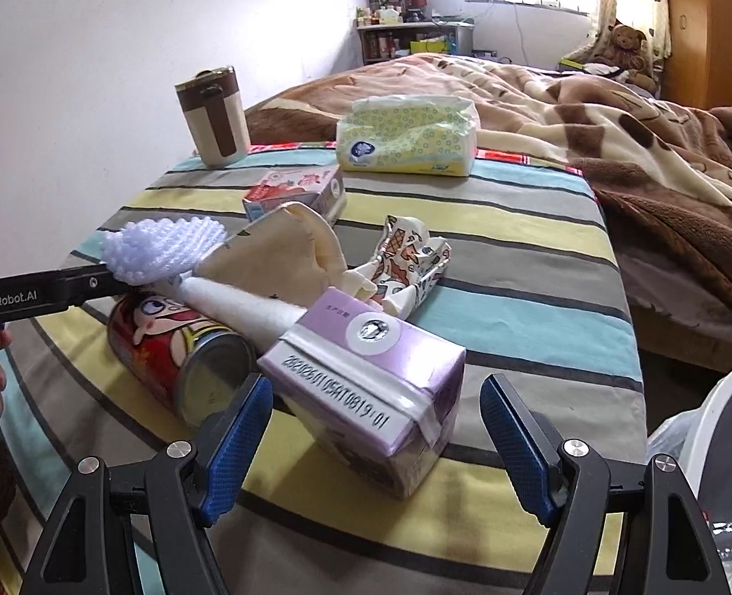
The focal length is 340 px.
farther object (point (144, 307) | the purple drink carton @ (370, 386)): point (144, 307)
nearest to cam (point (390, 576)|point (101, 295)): point (390, 576)
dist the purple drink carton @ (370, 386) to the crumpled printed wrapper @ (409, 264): 4.4 in
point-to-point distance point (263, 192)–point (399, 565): 10.3 in
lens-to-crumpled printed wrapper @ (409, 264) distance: 7.4 in
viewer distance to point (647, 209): 11.9 in
